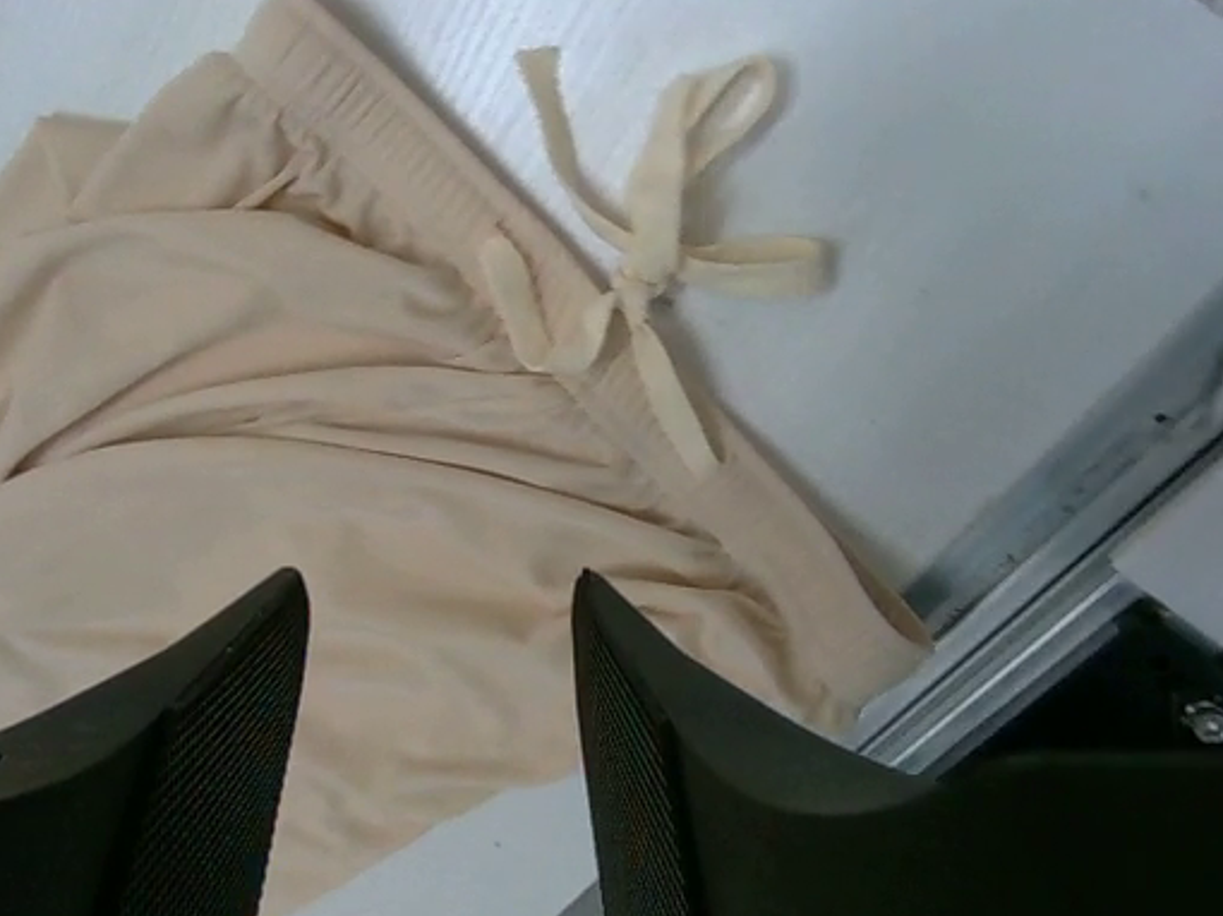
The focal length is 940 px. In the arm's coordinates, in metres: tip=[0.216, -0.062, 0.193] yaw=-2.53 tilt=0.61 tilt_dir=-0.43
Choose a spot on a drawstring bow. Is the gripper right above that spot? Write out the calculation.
Drawstring bow: at (655, 252)
Spot straight below the gripper: (643, 345)
Offset right in the image ≈ 0.002 m
Offset up in the image ≈ 0.030 m
Image right, in the arm's axes = (cos(yaw), sin(yaw)) = (cos(-2.53), sin(-2.53)) = (-0.819, -0.574)
Image up, in the arm's axes = (-sin(yaw), cos(yaw)) = (0.574, -0.819)
Move = offset right * image right + offset up * image up = 0.002 * (-0.819, -0.574) + 0.030 * (0.574, -0.819) = (0.016, -0.026) m
Target = tip + move = (0.216, -0.062) + (0.016, -0.026) = (0.232, -0.088) m
Length of the move = sqrt(0.016^2 + (-0.026)^2) = 0.031 m
Lined up (within 0.02 m)? 0.031 >= 0.02, so no
